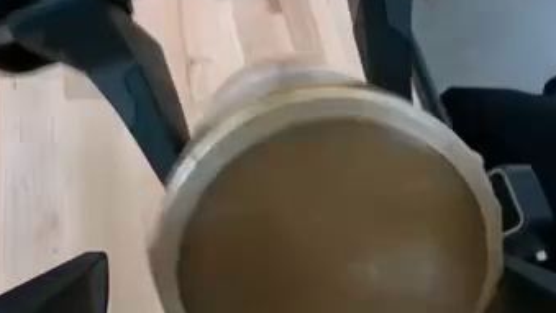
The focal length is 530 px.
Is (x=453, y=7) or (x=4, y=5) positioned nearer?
(x=4, y=5)

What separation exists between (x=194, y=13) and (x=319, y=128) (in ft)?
1.181

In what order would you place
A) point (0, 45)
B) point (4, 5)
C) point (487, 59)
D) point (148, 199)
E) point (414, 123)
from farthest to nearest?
1. point (487, 59)
2. point (148, 199)
3. point (0, 45)
4. point (4, 5)
5. point (414, 123)

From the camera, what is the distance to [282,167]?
3.71 inches

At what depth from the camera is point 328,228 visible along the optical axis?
0.097 meters

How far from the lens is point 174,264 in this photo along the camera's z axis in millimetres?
96

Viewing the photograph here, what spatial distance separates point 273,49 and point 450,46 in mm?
1464

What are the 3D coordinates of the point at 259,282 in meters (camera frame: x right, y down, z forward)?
(-0.003, 0.024, 0.099)

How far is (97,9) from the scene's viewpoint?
14.4 cm

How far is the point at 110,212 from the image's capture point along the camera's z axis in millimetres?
328

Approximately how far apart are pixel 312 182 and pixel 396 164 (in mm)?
15

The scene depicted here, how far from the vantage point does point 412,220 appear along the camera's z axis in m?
0.096

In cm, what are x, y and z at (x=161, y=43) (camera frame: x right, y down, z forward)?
(-8.9, -8.6, 40.5)

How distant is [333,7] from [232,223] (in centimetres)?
40.7

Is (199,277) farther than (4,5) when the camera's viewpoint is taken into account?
No

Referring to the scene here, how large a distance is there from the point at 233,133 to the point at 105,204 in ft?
0.853

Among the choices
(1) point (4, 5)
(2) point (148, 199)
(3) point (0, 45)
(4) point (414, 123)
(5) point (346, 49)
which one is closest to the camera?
(4) point (414, 123)

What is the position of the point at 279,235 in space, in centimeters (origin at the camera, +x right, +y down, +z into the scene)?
(0.0, 1.4, 9.7)

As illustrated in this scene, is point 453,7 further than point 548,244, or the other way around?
point 453,7

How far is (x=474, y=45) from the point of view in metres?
1.792

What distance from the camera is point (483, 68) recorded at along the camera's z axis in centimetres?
174.9

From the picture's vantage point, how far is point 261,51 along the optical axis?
1.397 feet

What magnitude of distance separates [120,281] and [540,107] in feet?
1.863
